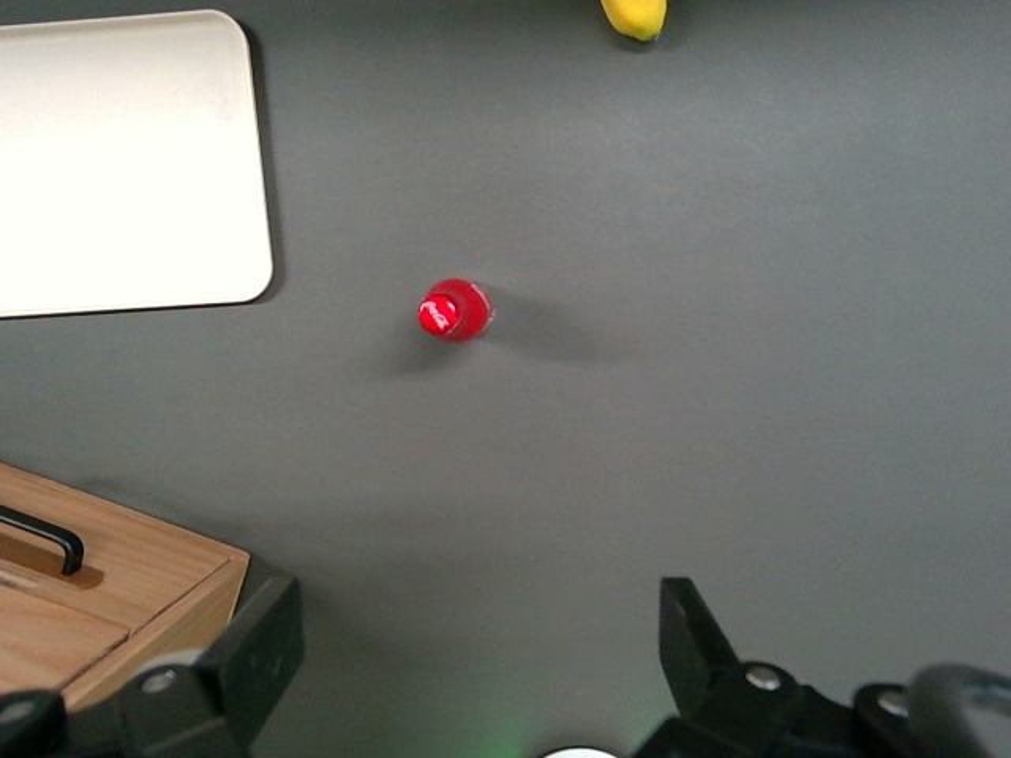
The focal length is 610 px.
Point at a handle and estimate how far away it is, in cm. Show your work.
Location: (65, 537)
Opposite edges: (16, 510), (81, 563)
Size in pixels = sqrt((81 - 16)^2 + (563 - 510)^2) = 84 px
Actual size: about 7.6 cm
Depth = focal length * actual size / size in pixels = 610 * 7.6 / 84 = 55.2 cm
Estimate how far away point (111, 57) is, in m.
0.566
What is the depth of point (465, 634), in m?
0.638
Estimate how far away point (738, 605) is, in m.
0.624
